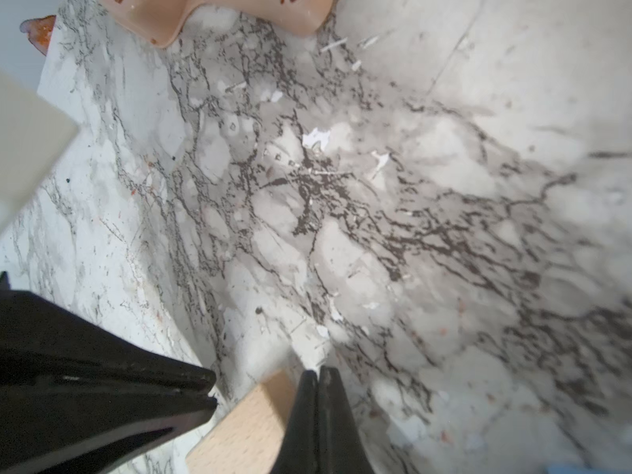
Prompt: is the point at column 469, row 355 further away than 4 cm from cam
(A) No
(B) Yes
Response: B

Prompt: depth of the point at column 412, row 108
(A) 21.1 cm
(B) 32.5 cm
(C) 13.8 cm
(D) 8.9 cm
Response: D

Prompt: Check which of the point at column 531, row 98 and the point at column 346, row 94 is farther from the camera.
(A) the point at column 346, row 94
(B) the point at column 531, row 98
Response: A

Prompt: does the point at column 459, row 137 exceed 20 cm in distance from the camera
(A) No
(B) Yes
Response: A

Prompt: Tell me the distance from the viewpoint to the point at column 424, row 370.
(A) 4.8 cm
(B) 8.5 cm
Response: B

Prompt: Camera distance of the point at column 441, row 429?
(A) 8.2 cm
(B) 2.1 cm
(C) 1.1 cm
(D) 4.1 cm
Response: A

